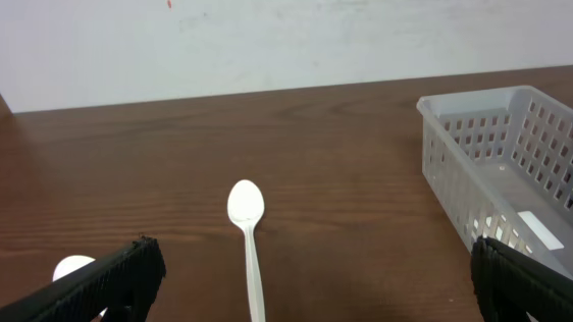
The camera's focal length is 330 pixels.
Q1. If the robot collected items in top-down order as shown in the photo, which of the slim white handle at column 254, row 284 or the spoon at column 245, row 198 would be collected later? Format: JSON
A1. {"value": "the slim white handle"}

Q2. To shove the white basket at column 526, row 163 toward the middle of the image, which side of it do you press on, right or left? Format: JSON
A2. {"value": "right"}

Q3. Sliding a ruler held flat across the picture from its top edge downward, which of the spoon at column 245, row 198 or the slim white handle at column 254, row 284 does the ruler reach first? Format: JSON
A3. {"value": "the spoon"}

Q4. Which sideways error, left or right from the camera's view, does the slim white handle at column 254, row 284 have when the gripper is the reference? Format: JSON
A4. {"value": "left"}

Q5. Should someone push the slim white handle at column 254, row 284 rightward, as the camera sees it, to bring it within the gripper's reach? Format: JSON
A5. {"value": "yes"}

